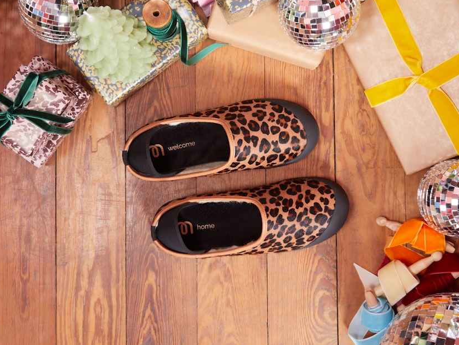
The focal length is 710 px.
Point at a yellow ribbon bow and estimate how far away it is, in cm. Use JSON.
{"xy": [428, 76], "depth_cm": 94.1}
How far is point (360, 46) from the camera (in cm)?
96.9
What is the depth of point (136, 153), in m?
0.965
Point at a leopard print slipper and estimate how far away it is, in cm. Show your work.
Pixel: (253, 219)
Endpoints: (153, 232), (348, 206)
Size in the image = sqrt((348 - 153)^2 + (232 - 206)^2) = 197 px
True size: about 27.0 cm
Distance from the camera = focal length * true size / size in the image = 710 * 27.0 / 197 = 97.3 cm
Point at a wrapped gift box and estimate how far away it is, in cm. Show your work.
Pixel: (161, 49)
Endpoints: (93, 89), (191, 6)
Size in the image = sqrt((191 - 93)^2 + (89 - 6)^2) = 128 px
True size: about 17.2 cm
Distance from the camera = focal length * true size / size in the image = 710 * 17.2 / 128 = 95.4 cm
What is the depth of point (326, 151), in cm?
101.1
